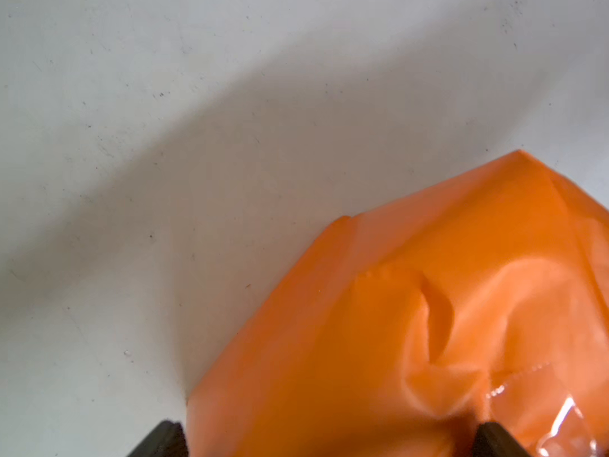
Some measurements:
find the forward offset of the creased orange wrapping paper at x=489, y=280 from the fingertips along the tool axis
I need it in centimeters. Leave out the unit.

1.9

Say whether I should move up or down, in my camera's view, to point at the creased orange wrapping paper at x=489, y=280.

up

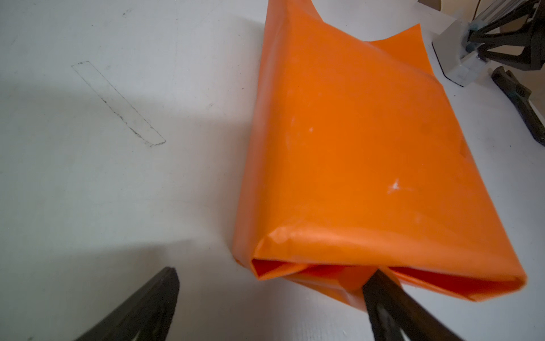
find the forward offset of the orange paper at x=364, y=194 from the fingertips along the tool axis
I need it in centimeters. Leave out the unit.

1.4

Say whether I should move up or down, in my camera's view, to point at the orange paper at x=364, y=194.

up

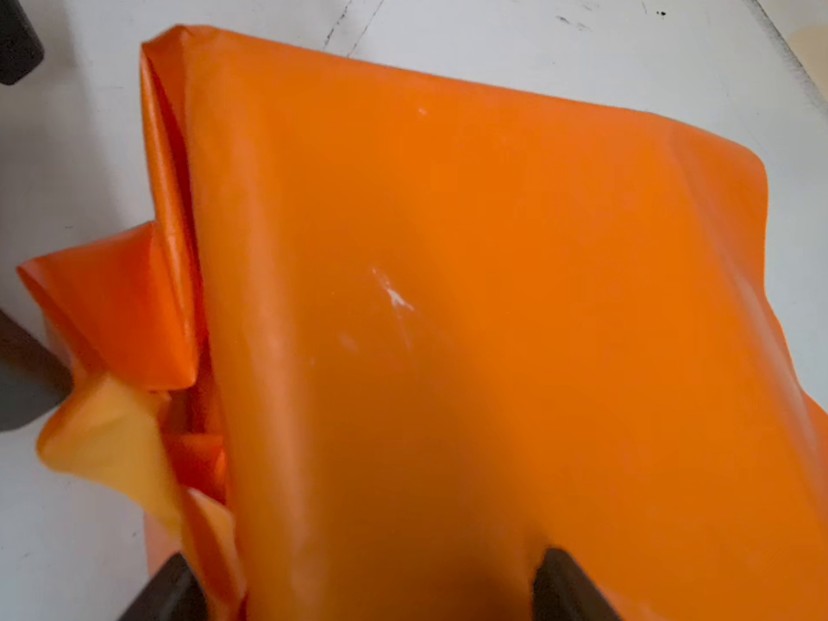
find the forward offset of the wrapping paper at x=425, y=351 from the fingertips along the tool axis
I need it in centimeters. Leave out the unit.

3.8

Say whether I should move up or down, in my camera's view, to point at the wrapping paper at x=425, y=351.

up

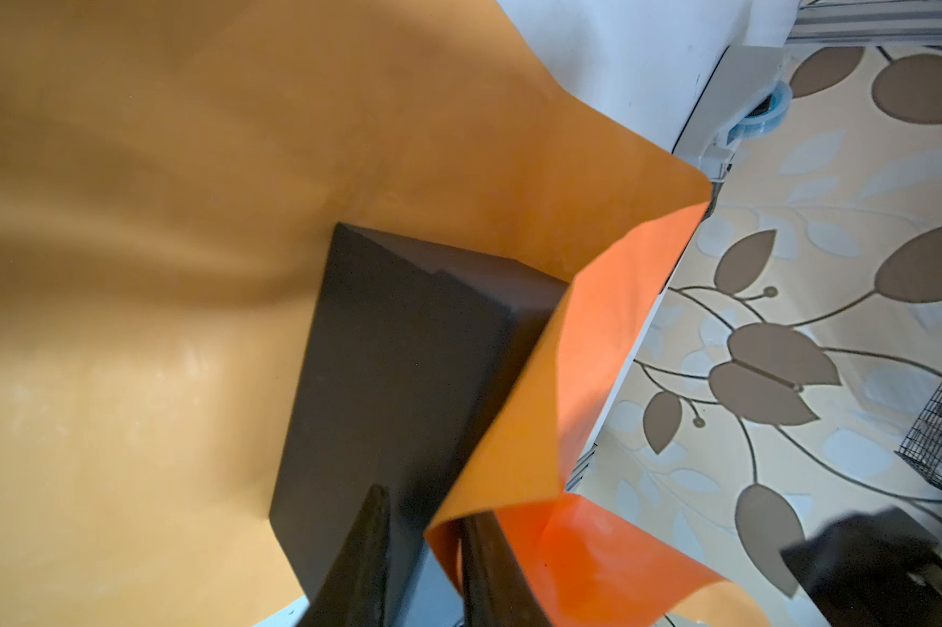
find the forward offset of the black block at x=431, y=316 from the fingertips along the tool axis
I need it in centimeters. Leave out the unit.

2.0

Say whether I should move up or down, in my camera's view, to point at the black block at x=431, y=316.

up

